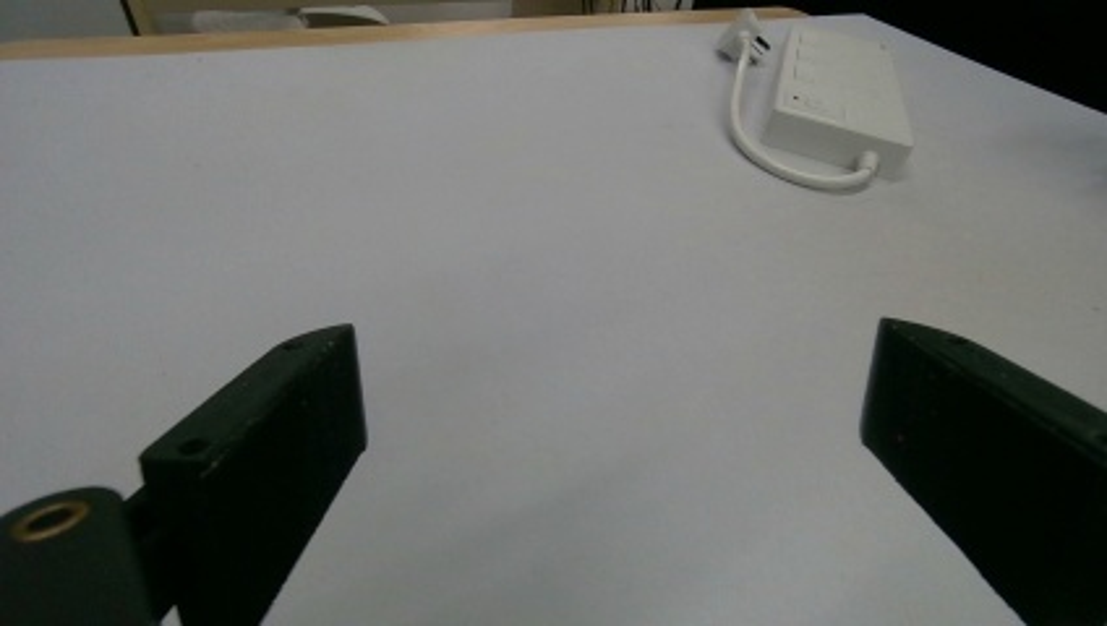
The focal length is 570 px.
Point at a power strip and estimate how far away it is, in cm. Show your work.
Pixel: (839, 110)
Endpoints: (775, 85), (908, 115)
Apparent size = sqrt((908 - 775)^2 + (115 - 85)^2) = 136 px
Actual size ≈ 9.0 cm
Depth = focal length * actual size / apparent size = 570 * 9.0 / 136 = 37.7 cm
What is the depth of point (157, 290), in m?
0.21
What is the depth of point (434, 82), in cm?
37.7
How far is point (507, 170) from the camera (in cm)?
30.8
